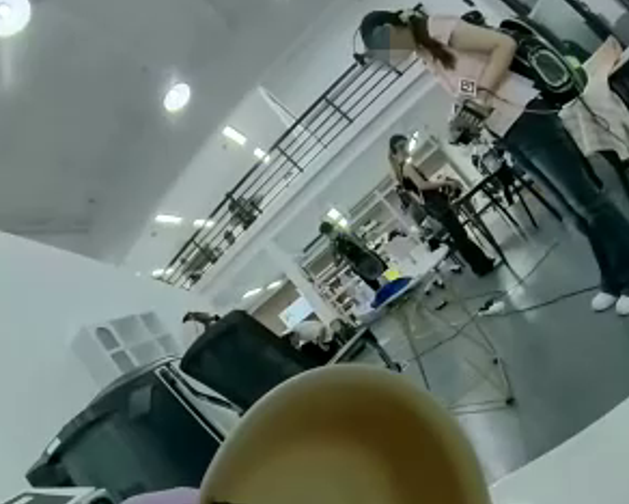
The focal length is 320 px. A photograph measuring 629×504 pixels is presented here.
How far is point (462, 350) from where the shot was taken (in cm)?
211.4

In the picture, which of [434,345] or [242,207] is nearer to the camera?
[434,345]

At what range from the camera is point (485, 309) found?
249.2 cm

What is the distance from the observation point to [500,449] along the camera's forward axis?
105.9 cm

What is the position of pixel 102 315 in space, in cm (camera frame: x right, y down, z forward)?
(-205.1, 54.2, 270.8)

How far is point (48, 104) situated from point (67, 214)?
249.5cm

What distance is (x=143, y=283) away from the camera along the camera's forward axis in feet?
12.337

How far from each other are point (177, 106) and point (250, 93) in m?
1.778

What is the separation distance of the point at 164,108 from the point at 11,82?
2.966 m

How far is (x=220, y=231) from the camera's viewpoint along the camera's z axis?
686.3 centimetres

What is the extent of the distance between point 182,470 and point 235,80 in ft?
22.596

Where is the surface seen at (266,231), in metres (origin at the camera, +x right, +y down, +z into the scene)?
(-0.867, -0.390, 6.113)

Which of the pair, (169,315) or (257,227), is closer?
(169,315)

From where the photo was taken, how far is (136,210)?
672.9 cm

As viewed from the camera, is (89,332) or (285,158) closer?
(89,332)

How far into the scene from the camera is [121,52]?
4416mm

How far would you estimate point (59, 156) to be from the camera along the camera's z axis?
14.998ft
